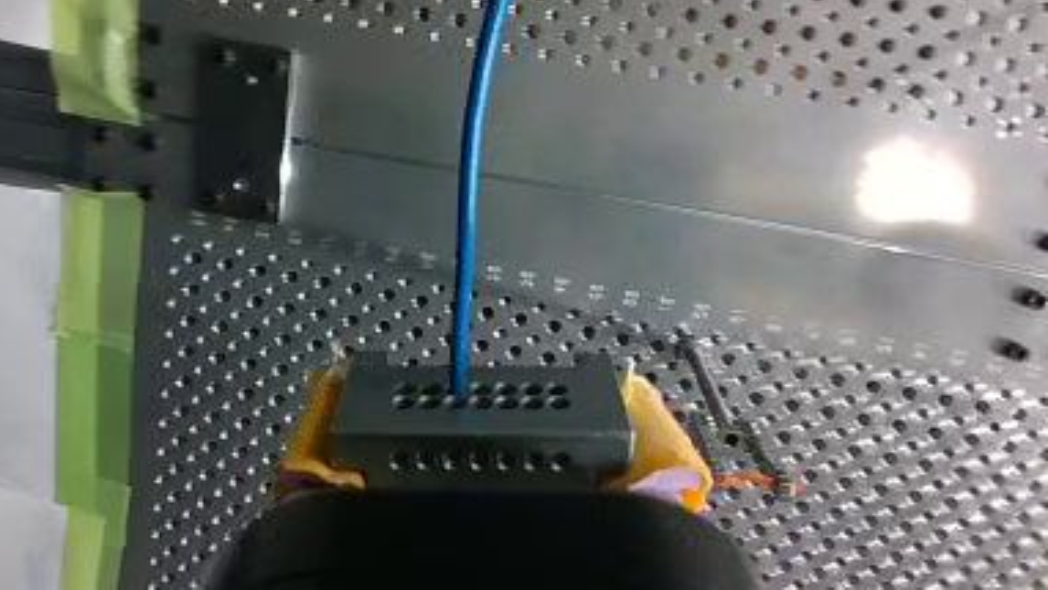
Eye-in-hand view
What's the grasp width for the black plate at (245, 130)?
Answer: Something like 5.4 centimeters.
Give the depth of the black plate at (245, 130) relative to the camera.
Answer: 47.1 centimeters from the camera.
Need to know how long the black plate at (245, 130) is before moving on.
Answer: 9.9 centimeters end to end.
